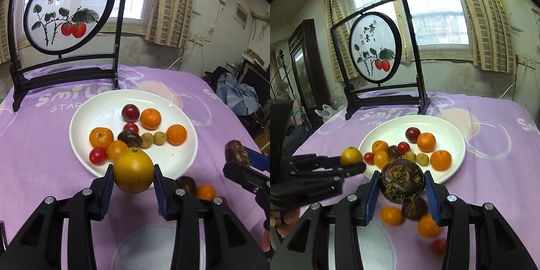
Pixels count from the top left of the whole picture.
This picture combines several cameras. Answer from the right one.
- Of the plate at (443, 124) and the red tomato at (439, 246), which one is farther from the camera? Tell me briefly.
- The plate lies farther out.
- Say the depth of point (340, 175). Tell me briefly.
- Depth: 128 millimetres.
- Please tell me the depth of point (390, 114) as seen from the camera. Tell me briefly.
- Maybe 473 millimetres.
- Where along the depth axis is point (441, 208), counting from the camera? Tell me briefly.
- I'd say 66 millimetres.
